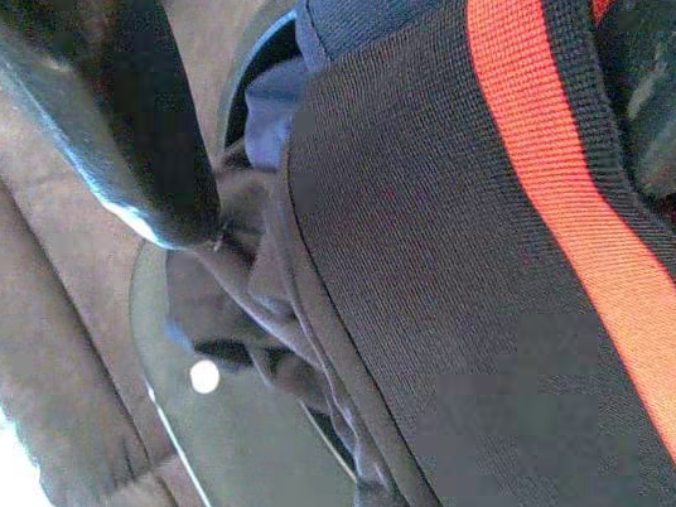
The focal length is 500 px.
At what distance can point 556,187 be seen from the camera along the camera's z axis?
80 millimetres

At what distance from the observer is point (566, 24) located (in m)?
0.071

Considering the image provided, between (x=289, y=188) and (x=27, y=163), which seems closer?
(x=289, y=188)

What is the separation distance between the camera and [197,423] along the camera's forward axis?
1.228 feet

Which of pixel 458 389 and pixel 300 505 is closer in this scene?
pixel 458 389

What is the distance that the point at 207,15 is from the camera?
71.9 cm

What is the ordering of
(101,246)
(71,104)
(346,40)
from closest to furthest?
1. (71,104)
2. (346,40)
3. (101,246)

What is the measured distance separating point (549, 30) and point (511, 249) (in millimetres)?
37

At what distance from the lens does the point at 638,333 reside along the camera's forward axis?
8.6cm

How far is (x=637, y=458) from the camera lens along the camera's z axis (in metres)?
0.094

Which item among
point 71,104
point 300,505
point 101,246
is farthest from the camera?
point 101,246

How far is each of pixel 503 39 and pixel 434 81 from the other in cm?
1.4

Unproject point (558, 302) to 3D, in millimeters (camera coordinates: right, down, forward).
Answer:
(41, 9, 92)

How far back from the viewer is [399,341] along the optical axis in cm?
11.1

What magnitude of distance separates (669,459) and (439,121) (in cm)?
7.6

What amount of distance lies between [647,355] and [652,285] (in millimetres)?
14

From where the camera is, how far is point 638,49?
0.066 m

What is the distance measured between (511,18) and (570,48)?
1.0 cm

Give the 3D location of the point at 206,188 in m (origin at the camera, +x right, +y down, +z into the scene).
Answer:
(-0.027, -0.013, 0.104)

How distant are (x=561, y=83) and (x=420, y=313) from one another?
0.171 ft

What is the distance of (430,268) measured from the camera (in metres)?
0.100

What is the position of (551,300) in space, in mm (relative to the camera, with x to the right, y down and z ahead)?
(40, 9, 92)

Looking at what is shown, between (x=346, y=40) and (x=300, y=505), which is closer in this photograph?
(x=346, y=40)
